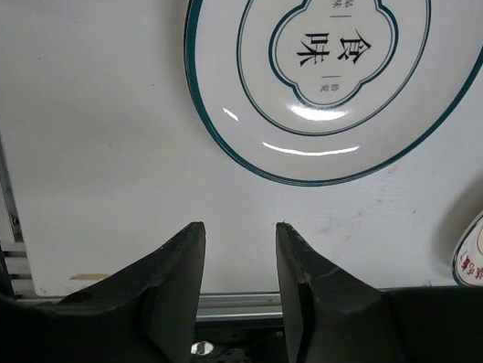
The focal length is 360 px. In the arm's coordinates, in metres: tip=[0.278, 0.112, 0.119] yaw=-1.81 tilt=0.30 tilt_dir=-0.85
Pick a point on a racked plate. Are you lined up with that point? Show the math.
Racked plate: at (325, 69)
Spot straight below the gripper: (216, 131)
Error right in the picture ≈ 0.072 m
Error up in the picture ≈ 0.030 m
Picture right, in the arm's axes = (cos(yaw), sin(yaw)) = (cos(-1.81), sin(-1.81)) = (-0.237, -0.972)
Picture up, in the arm's axes = (-sin(yaw), cos(yaw)) = (0.972, -0.237)
Move = error right · picture right + error up · picture up = 0.072 · (-0.237, -0.972) + 0.030 · (0.972, -0.237) = (0.012, -0.077) m
Target = tip + move = (0.278, 0.112) + (0.012, -0.077) = (0.290, 0.035) m
Length of the move = √(0.012² + (-0.077)²) = 0.078 m
Lined up (within 0.02 m)? 0.078 ≥ 0.02, so no
